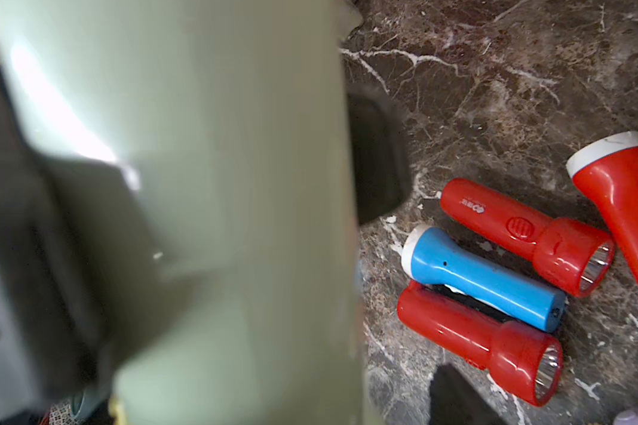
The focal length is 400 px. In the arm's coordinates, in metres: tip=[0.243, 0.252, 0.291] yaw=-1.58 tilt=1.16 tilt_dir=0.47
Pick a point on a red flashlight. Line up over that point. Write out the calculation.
Red flashlight: at (568, 249)
Where the gripper would land: (603, 392)
Gap right in the image ≈ 0.013 m (as if seen from straight overhead; perspective puts the point's pixel left of the landing spot)
Gap up in the image ≈ 0.078 m
Image right, in the arm's axes = (cos(yaw), sin(yaw)) = (cos(-1.58), sin(-1.58)) = (-0.009, -1.000)
Image up, in the arm's axes = (-sin(yaw), cos(yaw)) = (1.000, -0.009)
Move = gap right × image right + gap up × image up = 0.013 × (-0.009, -1.000) + 0.078 × (1.000, -0.009) = (0.078, -0.014) m
New position = tip + move = (0.243, 0.252) + (0.078, -0.014) = (0.321, 0.238) m
Length of the move = √(0.078² + (-0.014)²) = 0.079 m
Lined up before moving (within 0.02 m)? 0.079 ≥ 0.02, so no
